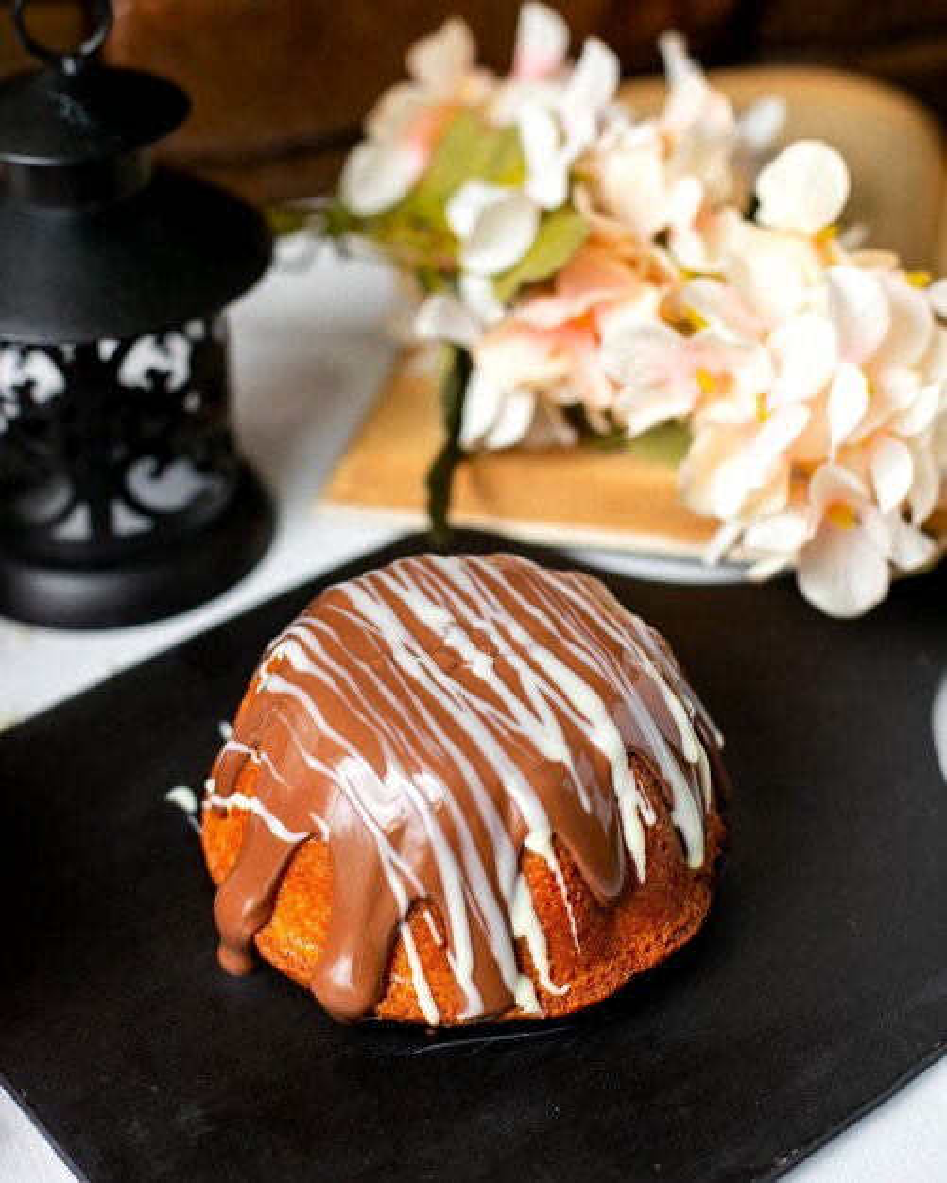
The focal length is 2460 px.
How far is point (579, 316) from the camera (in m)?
0.898
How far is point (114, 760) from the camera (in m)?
0.826
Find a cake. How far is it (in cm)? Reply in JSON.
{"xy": [464, 796], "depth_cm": 72.0}
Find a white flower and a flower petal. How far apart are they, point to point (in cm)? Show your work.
White flower: at (413, 120), depth ≈ 95.9 cm
Flower petal: at (543, 157), depth ≈ 89.5 cm
Gap across the image ≈ 5.6 cm
Depth gap = 95.9 - 89.5 = 6.4 cm
Distance = √(gap across the image² + depth gap²) = √(5.6² + 6.4²) = 8.5 cm
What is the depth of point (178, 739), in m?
0.832
